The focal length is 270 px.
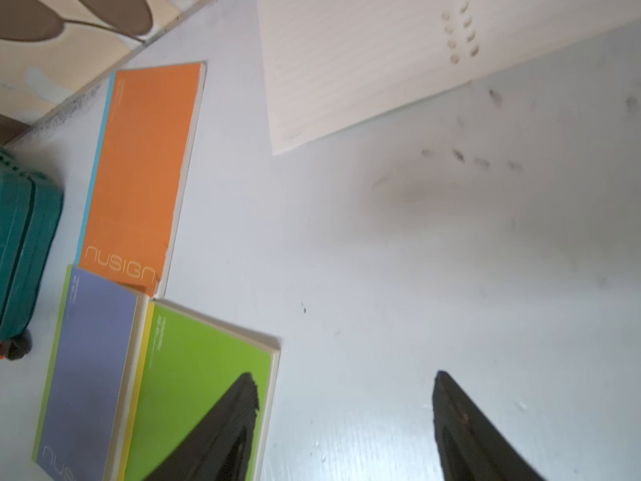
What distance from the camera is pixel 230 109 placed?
0.798 feet

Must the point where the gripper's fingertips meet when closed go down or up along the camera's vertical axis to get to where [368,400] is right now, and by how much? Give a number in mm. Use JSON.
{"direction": "down", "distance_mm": 47}

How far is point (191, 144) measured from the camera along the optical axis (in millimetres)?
263

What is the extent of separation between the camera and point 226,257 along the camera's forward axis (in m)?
0.23

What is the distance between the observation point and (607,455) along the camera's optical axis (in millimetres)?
122

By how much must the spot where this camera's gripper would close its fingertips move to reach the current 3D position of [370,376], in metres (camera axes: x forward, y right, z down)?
(0.079, 0.027, 0.032)

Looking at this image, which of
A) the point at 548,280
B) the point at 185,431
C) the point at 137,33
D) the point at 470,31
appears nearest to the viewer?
the point at 548,280

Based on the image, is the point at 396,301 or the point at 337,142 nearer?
the point at 396,301

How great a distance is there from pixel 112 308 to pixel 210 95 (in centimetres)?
22.2

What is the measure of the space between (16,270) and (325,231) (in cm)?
39.8

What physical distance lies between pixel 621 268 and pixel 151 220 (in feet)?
1.15

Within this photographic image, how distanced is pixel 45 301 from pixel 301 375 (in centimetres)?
35.9

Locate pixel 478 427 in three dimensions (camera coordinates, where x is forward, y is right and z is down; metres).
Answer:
(0.069, 0.042, 0.046)

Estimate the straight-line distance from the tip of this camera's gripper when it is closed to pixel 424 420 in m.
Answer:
0.10

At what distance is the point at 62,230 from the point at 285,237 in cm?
32.5

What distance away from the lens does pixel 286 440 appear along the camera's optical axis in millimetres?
196

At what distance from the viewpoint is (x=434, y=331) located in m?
0.16

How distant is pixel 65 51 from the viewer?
33.7cm

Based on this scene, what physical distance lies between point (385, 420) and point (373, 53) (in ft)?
0.75

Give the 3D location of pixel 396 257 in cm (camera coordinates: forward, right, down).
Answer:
(17.3, 5.0, 1.0)

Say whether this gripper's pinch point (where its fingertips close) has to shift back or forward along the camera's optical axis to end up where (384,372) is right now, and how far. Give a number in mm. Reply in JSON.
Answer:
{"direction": "forward", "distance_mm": 75}

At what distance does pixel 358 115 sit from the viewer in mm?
192

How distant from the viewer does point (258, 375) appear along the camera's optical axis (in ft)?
0.69

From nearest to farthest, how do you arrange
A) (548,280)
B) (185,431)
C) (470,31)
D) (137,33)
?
(548,280)
(470,31)
(185,431)
(137,33)

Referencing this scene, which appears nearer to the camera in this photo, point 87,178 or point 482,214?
point 482,214

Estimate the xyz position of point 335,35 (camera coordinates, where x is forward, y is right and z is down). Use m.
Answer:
(0.202, 0.012, -0.144)

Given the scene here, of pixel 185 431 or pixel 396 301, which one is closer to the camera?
pixel 396 301
